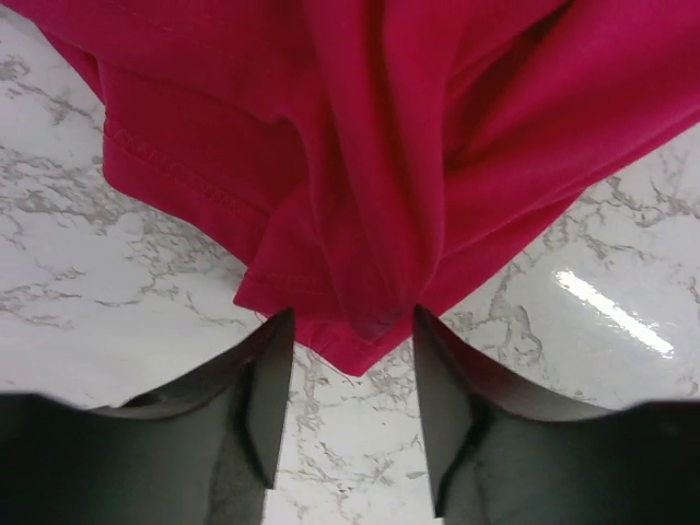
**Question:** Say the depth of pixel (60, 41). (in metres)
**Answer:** That's 0.108 metres.

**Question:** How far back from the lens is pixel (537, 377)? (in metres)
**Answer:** The depth is 0.184 metres.

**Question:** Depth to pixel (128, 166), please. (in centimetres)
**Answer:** Roughly 12.1 centimetres from the viewpoint.

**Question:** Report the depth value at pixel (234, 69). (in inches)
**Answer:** Looks like 4.1 inches.

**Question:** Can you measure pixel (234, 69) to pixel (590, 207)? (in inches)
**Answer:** Approximately 4.5 inches.

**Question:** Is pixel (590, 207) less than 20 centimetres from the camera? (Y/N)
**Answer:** Y.

